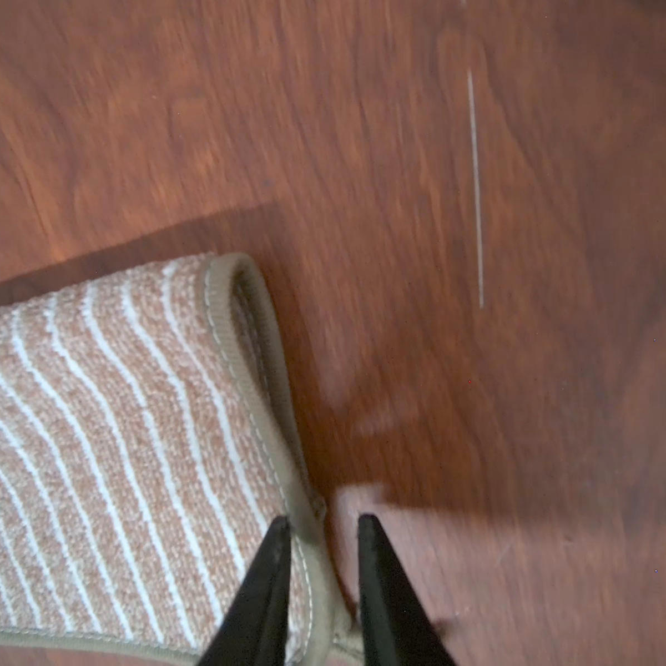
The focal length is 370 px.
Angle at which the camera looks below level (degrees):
70
